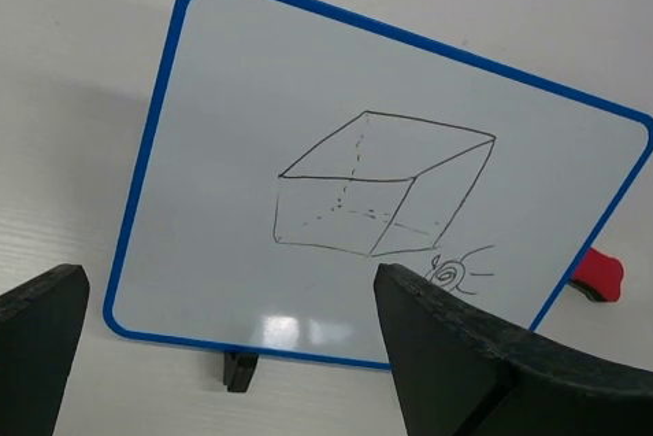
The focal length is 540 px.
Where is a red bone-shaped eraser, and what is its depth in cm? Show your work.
Location: (598, 274)
Opposite edges: (588, 298), (614, 258)
Size in pixels = √((614 − 588)² + (298 − 258)²) = 48 px
Actual size ≈ 4.2 cm
Distance = focal length × actual size ÷ size in pixels = 540 × 4.2 ÷ 48 = 47.2 cm
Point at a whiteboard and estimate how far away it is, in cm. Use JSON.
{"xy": [247, 128], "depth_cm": 27.4}
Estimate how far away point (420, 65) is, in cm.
27.4
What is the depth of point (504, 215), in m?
0.33
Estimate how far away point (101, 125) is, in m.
0.36
